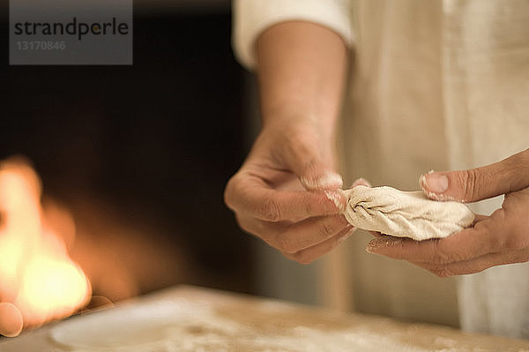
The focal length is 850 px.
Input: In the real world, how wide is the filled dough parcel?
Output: about 3.2 centimetres
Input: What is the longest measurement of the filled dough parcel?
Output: about 9.0 centimetres
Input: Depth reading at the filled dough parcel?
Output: about 60.6 centimetres
